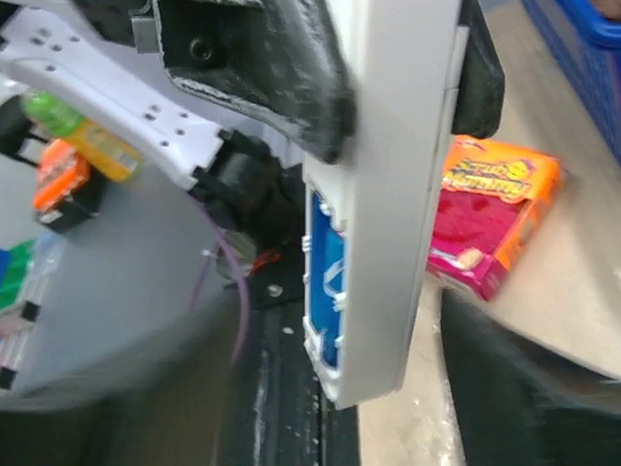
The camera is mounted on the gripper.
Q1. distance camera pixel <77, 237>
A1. 86.1 centimetres

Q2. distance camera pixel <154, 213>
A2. 77.1 centimetres

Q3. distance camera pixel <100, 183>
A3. 87.0 centimetres

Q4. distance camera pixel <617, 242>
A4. 38.3 centimetres

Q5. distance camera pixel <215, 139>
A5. 47.8 centimetres

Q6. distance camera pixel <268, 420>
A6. 46.7 centimetres

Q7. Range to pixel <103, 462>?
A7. 7.0 centimetres

